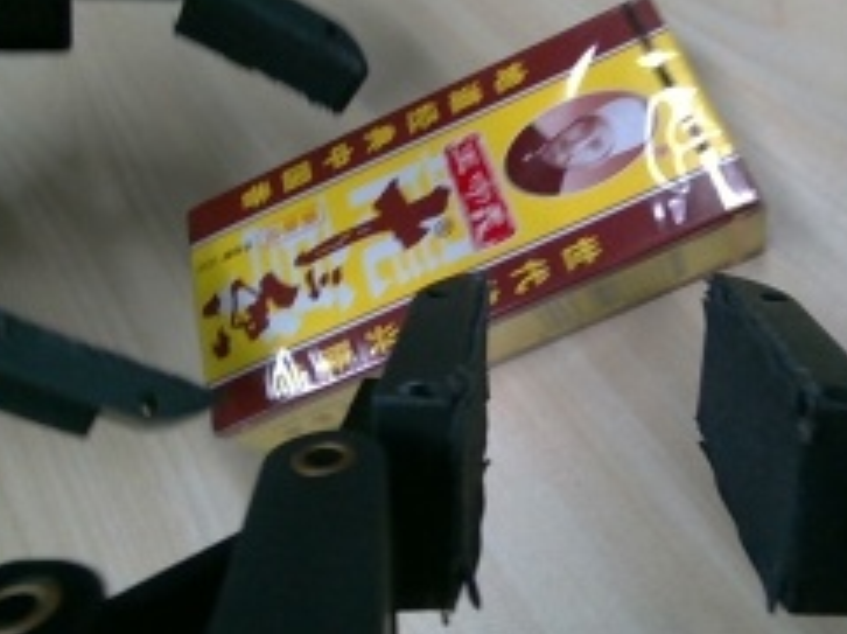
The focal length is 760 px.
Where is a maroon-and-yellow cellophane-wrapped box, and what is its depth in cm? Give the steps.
Location: (554, 180)
Endpoints: (201, 332), (715, 118)
Span in pixels = sqrt((715 - 201)**2 + (332 - 118)**2) = 557 px
True span ~ 11.8 cm
Depth = focal length * true span / span in pixels = 760 * 11.8 / 557 = 16.1 cm
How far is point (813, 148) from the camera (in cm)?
16.7
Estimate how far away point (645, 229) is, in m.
0.15
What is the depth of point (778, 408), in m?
0.08
